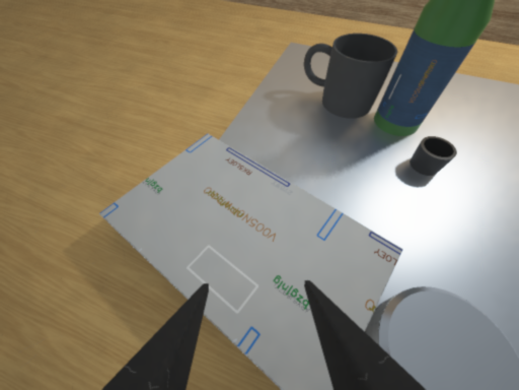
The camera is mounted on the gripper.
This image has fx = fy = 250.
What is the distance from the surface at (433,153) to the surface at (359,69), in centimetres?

Approximately 12.9 cm.

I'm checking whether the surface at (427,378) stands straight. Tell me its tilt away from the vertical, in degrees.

Approximately 90 degrees.

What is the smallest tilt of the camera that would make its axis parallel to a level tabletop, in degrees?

Approximately 55 degrees.

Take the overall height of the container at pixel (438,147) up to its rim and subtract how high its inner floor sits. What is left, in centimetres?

Approximately 2.6 cm.

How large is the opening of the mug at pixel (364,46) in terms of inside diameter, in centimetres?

Approximately 7.0 cm.

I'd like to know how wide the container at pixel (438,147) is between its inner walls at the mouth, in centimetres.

Approximately 3.0 cm.

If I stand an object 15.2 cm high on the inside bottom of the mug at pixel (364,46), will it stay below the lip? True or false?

False.

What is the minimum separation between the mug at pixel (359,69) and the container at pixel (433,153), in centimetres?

Approximately 8.2 cm.

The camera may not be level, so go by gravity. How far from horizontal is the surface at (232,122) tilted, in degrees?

Approximately 6 degrees.

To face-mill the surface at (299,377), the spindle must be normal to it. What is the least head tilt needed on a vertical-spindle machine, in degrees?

Approximately 0 degrees.

